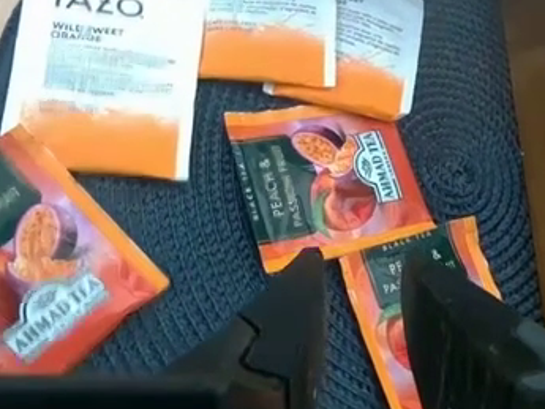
1. Between the spot at (297, 281) and the spot at (209, 73), which is at greater depth?
the spot at (209, 73)
2. Estimate the camera's range to the spot at (41, 79). A rough figure will do.
19 centimetres
3. Which sits closer to the camera, the spot at (60, 371) or the spot at (392, 48), in this frame?
the spot at (60, 371)
4. depth from camera for the spot at (458, 363)
A rough figure will do.
8 centimetres
